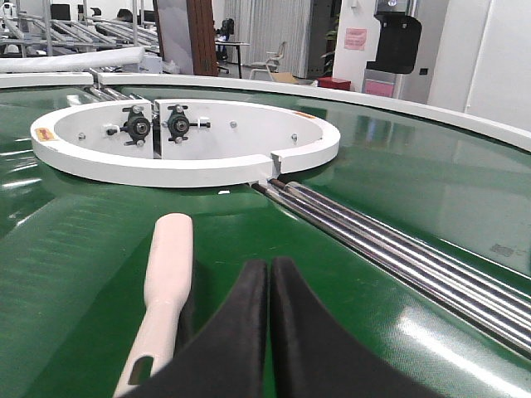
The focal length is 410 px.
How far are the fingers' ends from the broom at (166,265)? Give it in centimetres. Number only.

24.8

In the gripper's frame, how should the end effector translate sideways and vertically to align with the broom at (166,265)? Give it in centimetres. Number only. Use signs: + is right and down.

(-8.4, 11.9)

